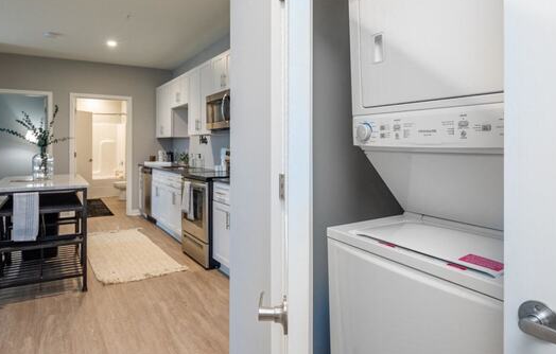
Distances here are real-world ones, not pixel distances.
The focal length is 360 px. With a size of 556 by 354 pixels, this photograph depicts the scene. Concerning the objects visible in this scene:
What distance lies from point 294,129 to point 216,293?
258 centimetres

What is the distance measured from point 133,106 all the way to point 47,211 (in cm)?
375

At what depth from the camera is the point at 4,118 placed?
709 cm

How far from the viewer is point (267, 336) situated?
4.56ft

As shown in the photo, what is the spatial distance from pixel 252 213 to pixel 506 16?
1.10 metres

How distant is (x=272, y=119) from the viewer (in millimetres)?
1189

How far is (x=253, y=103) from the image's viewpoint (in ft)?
4.82

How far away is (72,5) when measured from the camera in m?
3.41

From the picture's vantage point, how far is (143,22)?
3.97 meters

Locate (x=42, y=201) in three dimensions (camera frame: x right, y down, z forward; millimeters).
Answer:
(-2152, 229, 3124)

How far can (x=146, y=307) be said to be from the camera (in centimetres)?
269

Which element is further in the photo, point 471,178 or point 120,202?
point 120,202

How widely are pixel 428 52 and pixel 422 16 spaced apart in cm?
11

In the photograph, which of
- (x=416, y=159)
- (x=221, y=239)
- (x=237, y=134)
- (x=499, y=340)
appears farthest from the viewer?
(x=221, y=239)

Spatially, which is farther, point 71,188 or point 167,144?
point 167,144

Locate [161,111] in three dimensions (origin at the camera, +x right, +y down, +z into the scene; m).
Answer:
(-2.04, -1.14, 6.07)

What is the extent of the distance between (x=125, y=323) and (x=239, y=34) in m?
2.07

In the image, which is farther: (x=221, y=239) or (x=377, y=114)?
(x=221, y=239)

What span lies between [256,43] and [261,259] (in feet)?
2.85

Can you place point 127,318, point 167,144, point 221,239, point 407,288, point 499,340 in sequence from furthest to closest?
point 167,144, point 221,239, point 127,318, point 407,288, point 499,340

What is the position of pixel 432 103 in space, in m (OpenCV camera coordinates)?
(0.46, -0.22, 1.09)

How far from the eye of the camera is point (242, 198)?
5.27 ft

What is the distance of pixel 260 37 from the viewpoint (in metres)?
1.38
